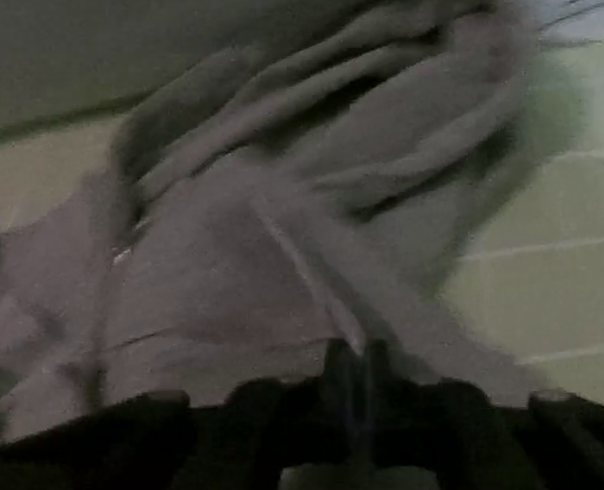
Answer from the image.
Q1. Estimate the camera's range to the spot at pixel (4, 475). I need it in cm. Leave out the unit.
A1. 6.4

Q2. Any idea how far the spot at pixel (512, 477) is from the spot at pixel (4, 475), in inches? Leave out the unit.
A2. 2.5

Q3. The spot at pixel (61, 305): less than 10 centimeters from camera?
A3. nope

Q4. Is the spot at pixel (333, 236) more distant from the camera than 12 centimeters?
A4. yep

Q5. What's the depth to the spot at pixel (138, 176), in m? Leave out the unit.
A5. 0.275

